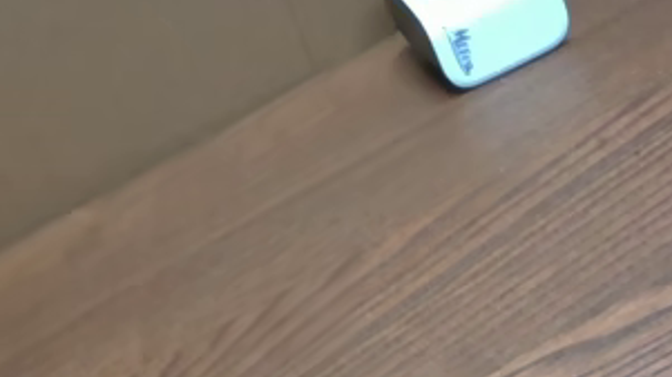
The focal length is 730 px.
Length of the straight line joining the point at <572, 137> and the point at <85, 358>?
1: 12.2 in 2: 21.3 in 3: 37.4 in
1
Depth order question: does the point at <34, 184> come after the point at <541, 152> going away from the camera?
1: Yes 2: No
1
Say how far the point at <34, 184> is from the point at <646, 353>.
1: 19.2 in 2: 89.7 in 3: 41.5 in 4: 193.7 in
1
